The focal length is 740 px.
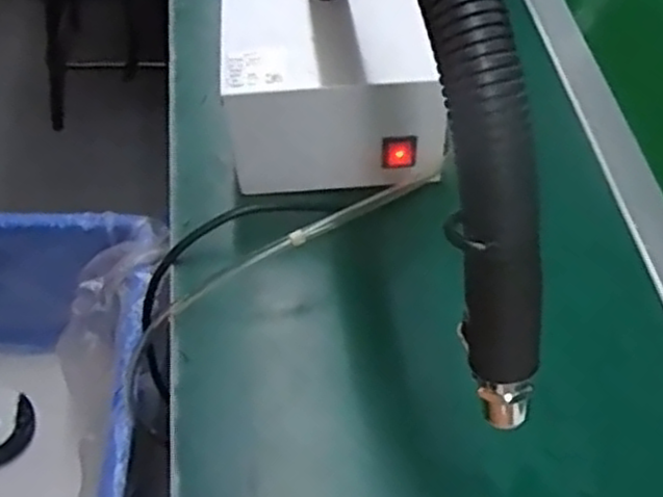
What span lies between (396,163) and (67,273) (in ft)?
1.421

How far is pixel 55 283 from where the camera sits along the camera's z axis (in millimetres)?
838

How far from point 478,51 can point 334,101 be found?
263mm

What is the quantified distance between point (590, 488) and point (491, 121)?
11.02 inches

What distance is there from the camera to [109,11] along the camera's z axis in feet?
5.137

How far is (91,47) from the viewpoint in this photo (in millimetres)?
1599

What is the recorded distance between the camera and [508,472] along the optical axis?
44.2 cm

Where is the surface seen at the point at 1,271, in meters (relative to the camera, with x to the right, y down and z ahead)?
(-0.356, 0.026, 0.814)

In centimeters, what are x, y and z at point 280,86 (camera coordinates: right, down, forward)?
(-3.4, -10.9, 50.6)

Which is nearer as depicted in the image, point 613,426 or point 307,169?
point 613,426

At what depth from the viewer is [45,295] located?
0.859 m

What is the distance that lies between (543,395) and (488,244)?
23.7cm

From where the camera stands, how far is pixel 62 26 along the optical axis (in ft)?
5.120

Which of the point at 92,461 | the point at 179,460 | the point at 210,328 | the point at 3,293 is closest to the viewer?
the point at 179,460

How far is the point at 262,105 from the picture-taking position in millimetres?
511

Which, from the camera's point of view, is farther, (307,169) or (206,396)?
(307,169)

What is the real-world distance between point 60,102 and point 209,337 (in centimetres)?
122.3

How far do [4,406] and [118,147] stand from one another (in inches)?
25.14

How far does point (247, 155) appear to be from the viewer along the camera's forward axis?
546 millimetres

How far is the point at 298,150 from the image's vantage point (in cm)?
54.5

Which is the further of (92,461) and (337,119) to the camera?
(92,461)

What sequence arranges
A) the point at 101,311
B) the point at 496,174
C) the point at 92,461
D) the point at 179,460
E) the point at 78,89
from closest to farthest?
the point at 496,174 < the point at 179,460 < the point at 92,461 < the point at 101,311 < the point at 78,89

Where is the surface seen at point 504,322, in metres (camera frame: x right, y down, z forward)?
(0.069, 0.030, 0.291)
